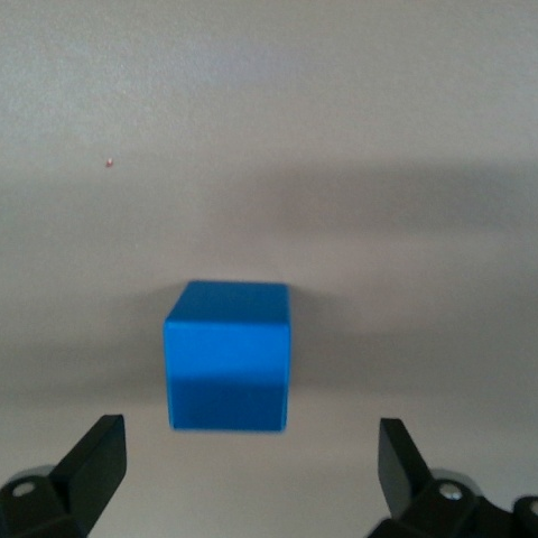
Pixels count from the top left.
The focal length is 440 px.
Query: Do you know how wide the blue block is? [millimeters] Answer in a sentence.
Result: I'd estimate 48 millimeters.
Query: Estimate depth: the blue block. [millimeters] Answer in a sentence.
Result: It's roughly 164 millimeters from the lens.
